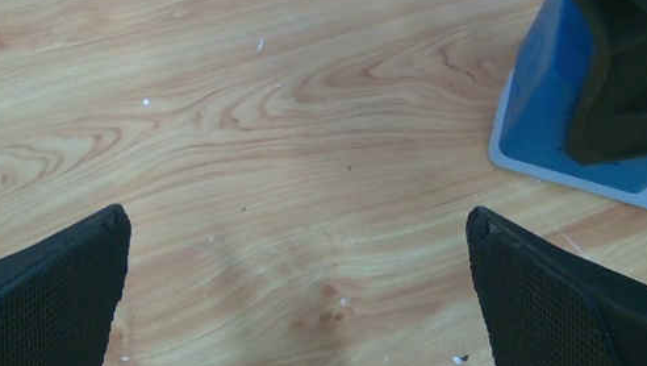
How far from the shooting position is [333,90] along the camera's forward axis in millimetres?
280

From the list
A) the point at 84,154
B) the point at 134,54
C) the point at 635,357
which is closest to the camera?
the point at 635,357

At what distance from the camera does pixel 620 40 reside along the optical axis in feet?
0.442

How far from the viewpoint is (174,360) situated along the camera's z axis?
9.16 inches

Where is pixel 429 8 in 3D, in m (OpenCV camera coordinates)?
(0.056, -0.093, 0.299)

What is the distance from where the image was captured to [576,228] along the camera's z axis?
0.257m

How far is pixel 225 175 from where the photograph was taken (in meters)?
0.263

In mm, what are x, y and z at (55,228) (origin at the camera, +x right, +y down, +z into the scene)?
(-121, 20, 251)

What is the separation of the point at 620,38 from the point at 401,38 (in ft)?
0.542

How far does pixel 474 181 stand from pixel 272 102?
102mm

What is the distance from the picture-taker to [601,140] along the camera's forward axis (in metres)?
0.193

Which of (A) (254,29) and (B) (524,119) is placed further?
(A) (254,29)

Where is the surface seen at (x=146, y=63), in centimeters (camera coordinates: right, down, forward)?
(-9.1, -6.1, 28.3)

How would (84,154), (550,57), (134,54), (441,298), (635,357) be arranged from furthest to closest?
(134,54) > (84,154) > (441,298) > (550,57) > (635,357)

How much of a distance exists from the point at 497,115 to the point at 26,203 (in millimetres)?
221

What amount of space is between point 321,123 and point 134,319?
12.1cm

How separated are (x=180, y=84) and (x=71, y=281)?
0.182 m

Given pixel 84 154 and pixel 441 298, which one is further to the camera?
pixel 84 154

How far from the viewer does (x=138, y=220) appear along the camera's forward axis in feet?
0.832

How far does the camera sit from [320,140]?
0.886 feet

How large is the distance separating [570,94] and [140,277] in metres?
0.184

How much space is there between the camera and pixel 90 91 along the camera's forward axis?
0.277m
